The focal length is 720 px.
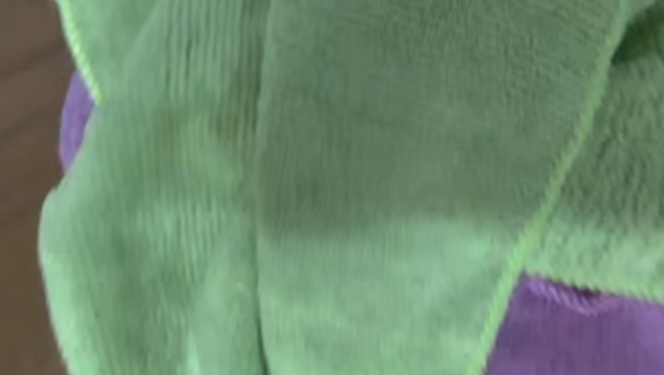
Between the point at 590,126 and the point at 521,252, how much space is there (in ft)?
0.10

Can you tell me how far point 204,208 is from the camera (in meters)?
0.16

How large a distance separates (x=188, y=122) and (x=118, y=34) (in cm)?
2.7

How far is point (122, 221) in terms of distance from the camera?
0.16 m

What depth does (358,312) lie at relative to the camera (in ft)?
0.49

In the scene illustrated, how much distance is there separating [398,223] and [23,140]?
15.4 centimetres

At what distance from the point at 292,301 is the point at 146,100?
5.5 cm

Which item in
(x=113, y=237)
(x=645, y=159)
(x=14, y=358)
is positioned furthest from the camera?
(x=14, y=358)

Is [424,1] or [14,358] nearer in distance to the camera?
[424,1]

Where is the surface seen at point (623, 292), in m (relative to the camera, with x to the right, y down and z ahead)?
(0.071, 0.025, 0.168)

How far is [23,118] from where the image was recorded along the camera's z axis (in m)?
0.24

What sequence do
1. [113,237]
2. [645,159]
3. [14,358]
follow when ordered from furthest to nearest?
[14,358] > [113,237] > [645,159]

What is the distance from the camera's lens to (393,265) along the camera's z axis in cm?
14.4

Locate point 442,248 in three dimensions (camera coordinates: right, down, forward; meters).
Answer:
(0.022, 0.012, 0.141)

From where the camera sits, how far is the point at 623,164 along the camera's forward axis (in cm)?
14.0

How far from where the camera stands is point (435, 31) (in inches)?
5.61

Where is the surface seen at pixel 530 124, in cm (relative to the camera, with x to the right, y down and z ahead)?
(3.9, -1.2, 13.8)

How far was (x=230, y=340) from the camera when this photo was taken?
0.16 meters

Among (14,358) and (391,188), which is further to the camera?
(14,358)

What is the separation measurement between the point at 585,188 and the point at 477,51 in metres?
0.04

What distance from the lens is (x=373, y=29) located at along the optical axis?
145mm

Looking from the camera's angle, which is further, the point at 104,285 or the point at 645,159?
the point at 104,285
